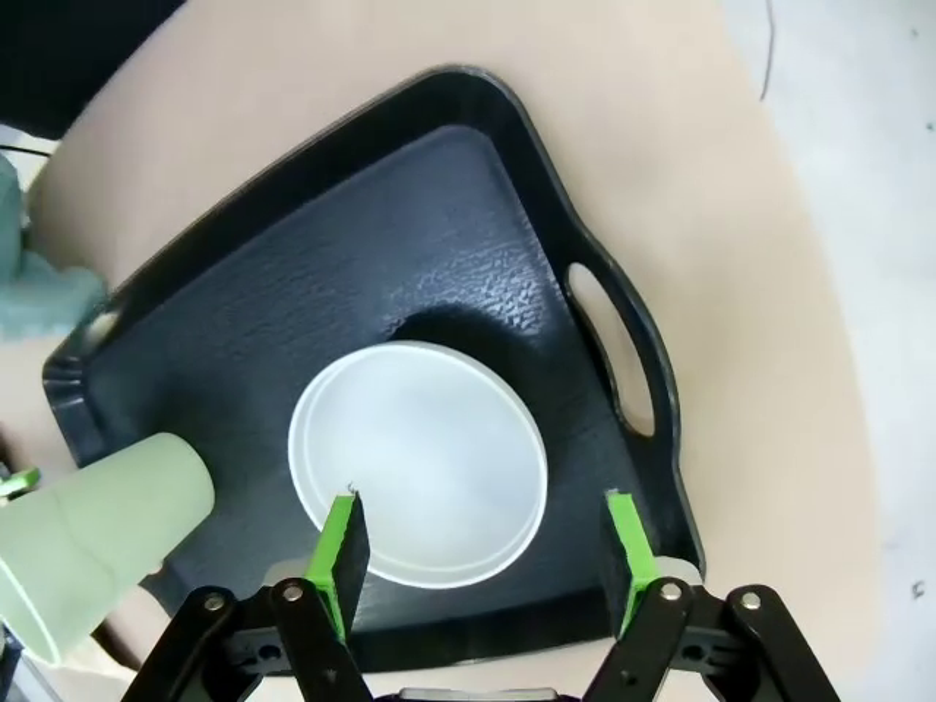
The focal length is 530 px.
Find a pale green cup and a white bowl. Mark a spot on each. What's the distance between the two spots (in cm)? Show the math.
Pale green cup: pixel (95, 533), depth: about 21.2 cm
White bowl: pixel (416, 461), depth: about 25.6 cm
Gap across the image: about 16.8 cm
Depth gap = 25.6 - 21.2 = 4.4 cm
Total distance = sqrt(gap across the image^2 + depth gap^2) = sqrt(16.8^2 + 4.4^2) = 17.4 cm
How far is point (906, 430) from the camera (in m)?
0.21
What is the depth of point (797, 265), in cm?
20.9
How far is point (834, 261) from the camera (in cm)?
20.5
